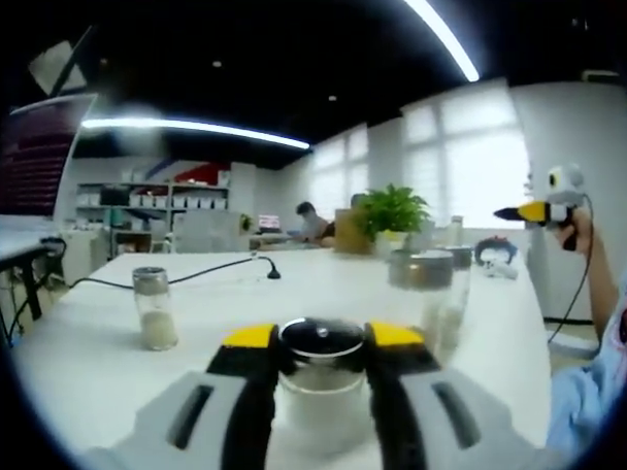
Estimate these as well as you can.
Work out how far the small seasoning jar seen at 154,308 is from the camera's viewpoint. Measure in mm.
approximately 172 mm
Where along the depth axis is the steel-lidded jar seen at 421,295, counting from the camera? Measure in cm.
approximately 13.5 cm
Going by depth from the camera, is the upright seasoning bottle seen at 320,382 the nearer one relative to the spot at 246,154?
yep
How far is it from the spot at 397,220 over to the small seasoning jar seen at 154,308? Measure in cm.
approximately 97.2 cm
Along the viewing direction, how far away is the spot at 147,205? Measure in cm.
approximately 375.8 cm
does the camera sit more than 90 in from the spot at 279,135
yep
